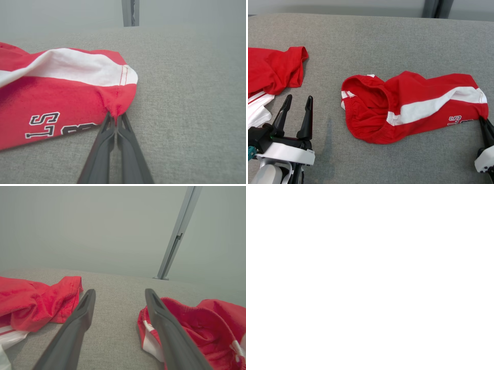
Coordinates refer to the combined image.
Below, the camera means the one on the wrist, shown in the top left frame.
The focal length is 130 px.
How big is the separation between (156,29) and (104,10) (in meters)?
0.38

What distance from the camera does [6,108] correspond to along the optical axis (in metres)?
0.13

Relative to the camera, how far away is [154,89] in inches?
5.55

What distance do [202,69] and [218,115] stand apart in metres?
0.07

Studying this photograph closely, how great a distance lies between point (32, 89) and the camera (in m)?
0.14

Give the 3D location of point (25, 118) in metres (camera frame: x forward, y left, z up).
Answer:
(0.119, 0.100, -0.027)

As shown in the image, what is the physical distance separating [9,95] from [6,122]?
34 millimetres

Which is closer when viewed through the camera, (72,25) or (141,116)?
(141,116)

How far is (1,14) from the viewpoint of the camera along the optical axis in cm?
57.1

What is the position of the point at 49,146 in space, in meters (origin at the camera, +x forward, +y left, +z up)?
(0.106, 0.066, -0.050)

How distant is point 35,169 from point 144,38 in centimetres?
23.8

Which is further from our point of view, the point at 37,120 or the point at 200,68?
the point at 200,68

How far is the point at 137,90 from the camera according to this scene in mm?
143

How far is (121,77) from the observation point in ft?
0.46

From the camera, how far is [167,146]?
100mm

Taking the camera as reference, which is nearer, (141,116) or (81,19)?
(141,116)

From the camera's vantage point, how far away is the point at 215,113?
11.8 cm
